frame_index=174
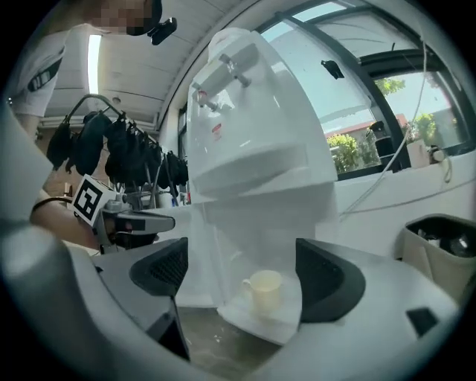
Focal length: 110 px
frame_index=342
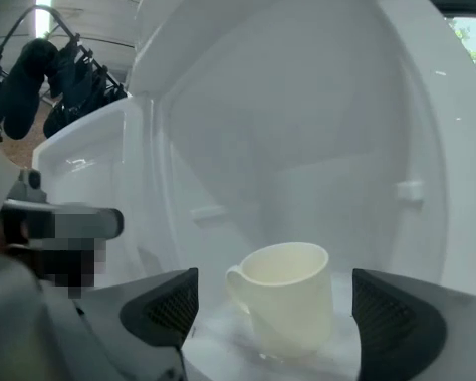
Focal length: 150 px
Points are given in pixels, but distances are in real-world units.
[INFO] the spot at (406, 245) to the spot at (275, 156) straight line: 26 cm
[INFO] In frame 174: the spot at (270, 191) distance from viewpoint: 15 cm
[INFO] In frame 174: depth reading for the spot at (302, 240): 7 cm
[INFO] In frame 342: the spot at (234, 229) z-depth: 24 cm
